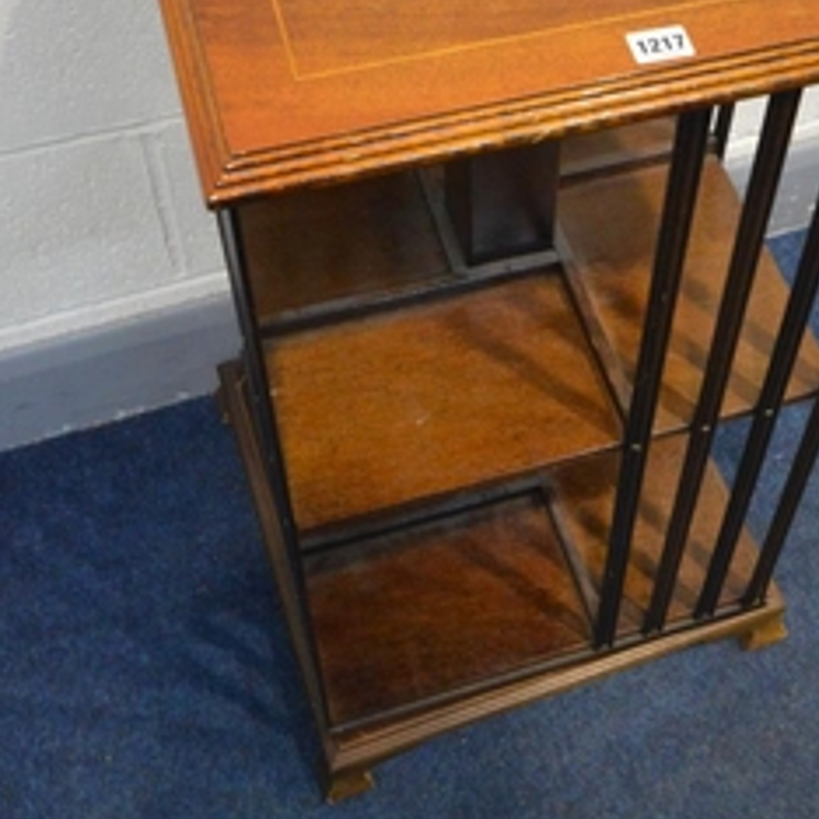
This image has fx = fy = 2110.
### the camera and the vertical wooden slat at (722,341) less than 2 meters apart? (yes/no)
Yes.

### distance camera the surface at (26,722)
1.72 meters.

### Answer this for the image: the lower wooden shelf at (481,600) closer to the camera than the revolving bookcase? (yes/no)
No.

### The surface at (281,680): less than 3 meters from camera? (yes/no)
Yes.

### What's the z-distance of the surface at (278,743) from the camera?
1.72 meters.

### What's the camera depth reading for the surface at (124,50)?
1.62 meters.

